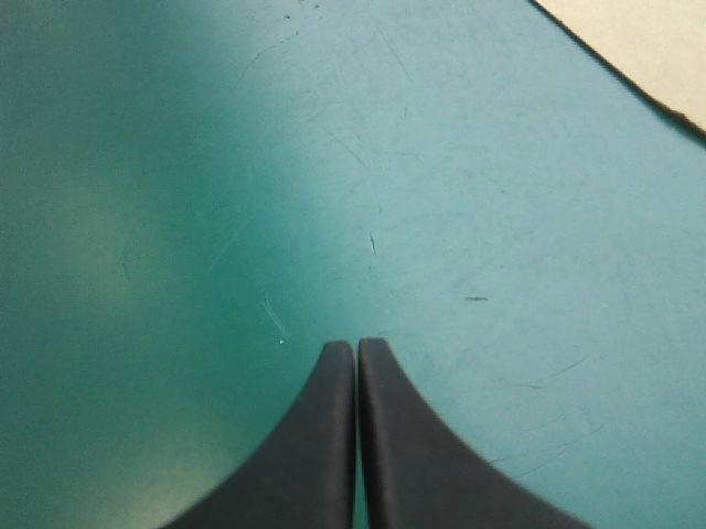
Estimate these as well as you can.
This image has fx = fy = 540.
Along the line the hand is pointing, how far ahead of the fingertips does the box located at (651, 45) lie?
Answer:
17.3 cm
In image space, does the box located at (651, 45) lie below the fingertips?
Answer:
no
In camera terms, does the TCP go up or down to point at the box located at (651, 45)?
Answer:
up
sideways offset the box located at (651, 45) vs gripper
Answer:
right by 14.3 cm
